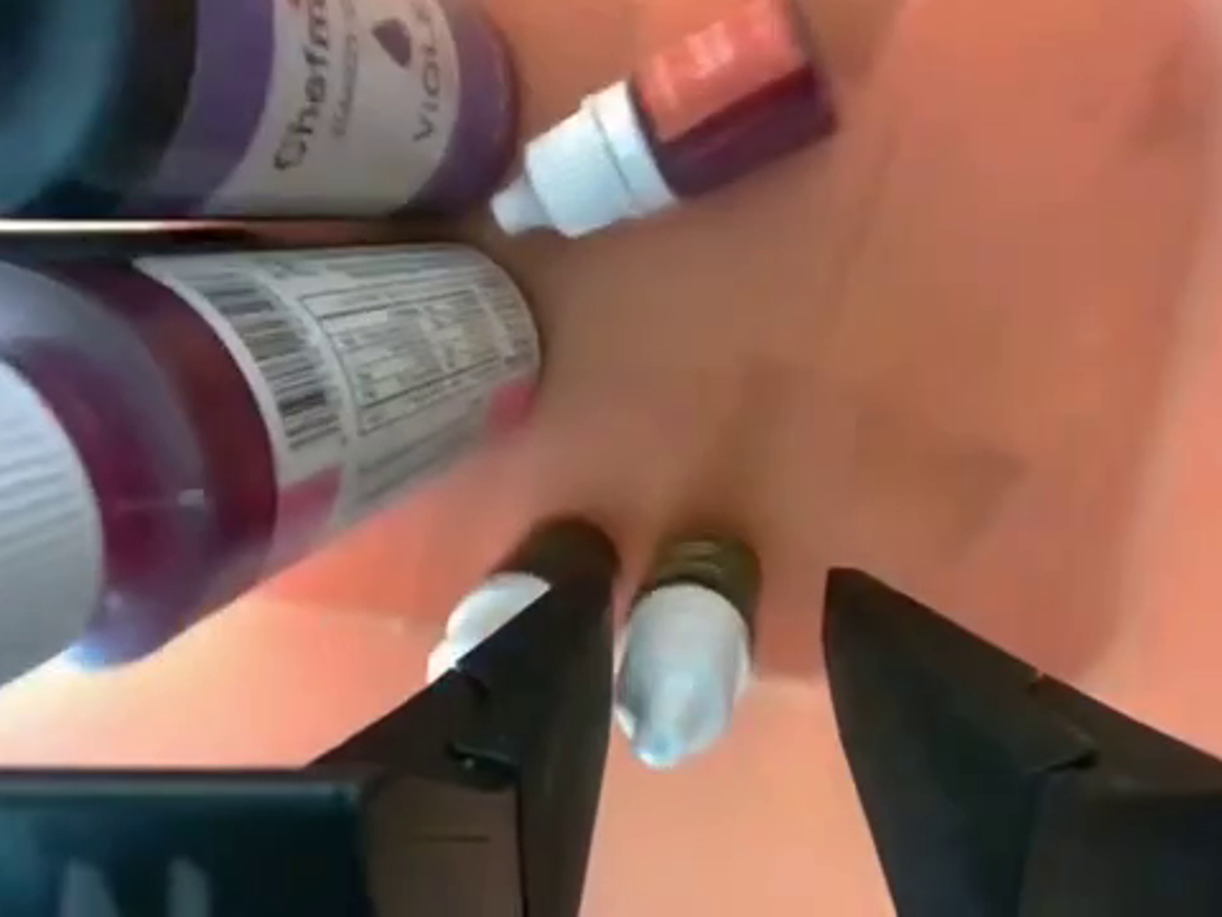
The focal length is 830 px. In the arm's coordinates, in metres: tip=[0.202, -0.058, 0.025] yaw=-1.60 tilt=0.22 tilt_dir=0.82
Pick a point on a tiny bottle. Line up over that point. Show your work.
Tiny bottle: at (678, 676)
Spot straight below the gripper: (743, 567)
Offset right in the picture ≈ -0.007 m
Offset up in the picture ≈ -0.009 m
Picture right, in the arm's axes = (cos(yaw), sin(yaw)) = (cos(-1.60), sin(-1.60)) = (-0.029, -1.000)
Picture up, in the arm's axes = (-sin(yaw), cos(yaw)) = (1.000, -0.029)
Move = offset right × picture right + offset up × picture up = -0.007 × (-0.029, -1.000) + (-0.009) × (1.000, -0.029) = (-0.009, 0.007) m
New position = tip + move = (0.202, -0.058) + (-0.009, 0.007) = (0.193, -0.051) m
Distance to move = √((-0.009)² + 0.007²) = 0.011 m
Lined up before moving (within 0.02 m)? 0.011 < 0.02, so yes
